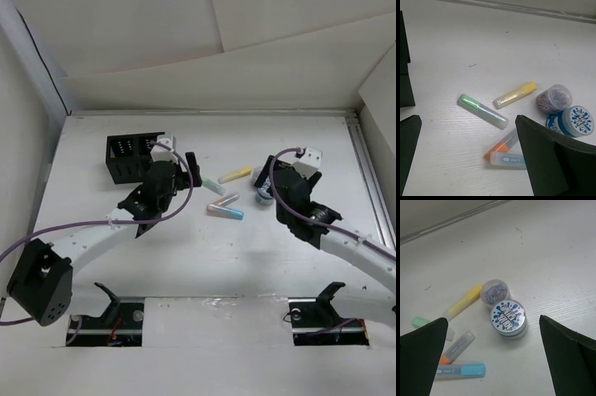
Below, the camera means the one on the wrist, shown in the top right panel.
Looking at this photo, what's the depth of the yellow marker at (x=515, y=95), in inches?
Approximately 14.8 inches.

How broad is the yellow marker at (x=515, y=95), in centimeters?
About 2.3 centimeters across.

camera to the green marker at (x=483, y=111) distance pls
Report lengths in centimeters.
About 34.2 centimeters from the camera.

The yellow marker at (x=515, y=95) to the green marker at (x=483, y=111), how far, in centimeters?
approx 9.0 centimeters

